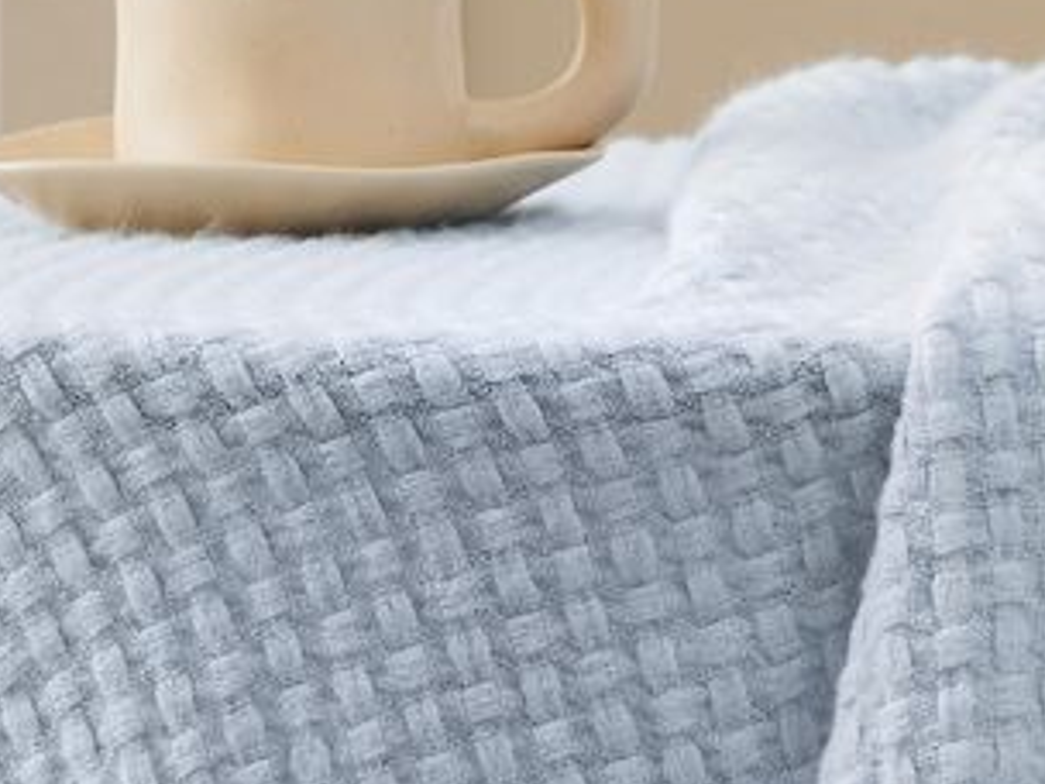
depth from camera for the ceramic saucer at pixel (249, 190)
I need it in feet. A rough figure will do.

~5 ft.

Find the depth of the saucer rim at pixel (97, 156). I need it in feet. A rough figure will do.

~5 ft.

